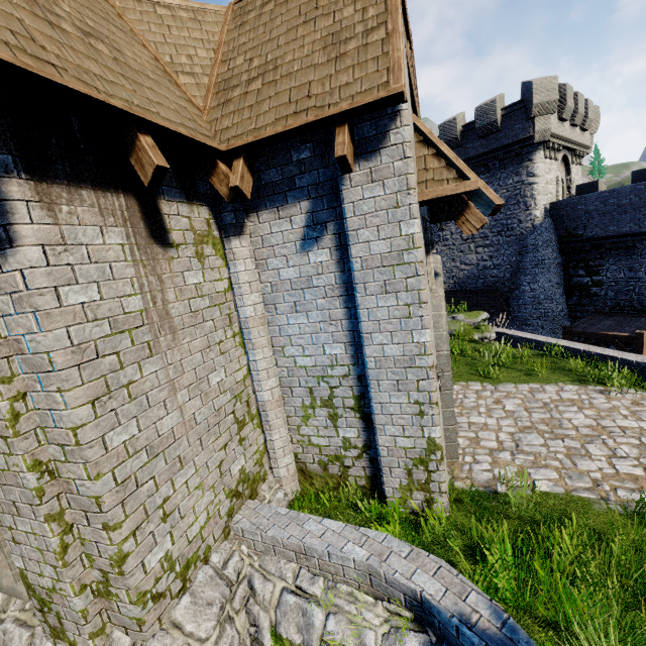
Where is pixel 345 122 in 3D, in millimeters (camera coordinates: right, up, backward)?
(279, 2459, -3965)

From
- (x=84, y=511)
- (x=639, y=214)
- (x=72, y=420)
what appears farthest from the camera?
(x=639, y=214)

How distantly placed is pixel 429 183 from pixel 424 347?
228 cm

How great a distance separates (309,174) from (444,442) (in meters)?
5.00

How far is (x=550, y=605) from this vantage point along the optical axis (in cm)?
367

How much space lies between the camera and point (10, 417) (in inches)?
119

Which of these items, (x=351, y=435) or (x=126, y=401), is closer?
(x=126, y=401)

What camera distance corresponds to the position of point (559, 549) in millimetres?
3936

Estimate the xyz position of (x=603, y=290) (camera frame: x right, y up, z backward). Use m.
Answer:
(17.26, 2.02, -19.91)

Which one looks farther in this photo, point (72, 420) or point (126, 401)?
point (126, 401)

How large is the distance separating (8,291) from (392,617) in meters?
5.12

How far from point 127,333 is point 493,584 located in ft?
16.9

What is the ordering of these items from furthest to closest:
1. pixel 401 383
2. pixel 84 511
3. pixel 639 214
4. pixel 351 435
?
1. pixel 639 214
2. pixel 351 435
3. pixel 401 383
4. pixel 84 511

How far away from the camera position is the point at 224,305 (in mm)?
5152

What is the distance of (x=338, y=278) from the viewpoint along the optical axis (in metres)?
4.96

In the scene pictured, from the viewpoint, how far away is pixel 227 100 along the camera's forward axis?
4980 millimetres

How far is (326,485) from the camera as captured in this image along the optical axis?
5949 millimetres

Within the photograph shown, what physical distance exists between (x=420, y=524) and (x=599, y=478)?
3.11 meters

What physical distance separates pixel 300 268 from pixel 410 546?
160 inches

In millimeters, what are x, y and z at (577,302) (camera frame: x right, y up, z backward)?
(16731, 1358, -21203)

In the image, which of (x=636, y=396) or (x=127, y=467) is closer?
(x=127, y=467)

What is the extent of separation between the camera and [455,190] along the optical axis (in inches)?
164

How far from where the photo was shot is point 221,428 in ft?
15.9
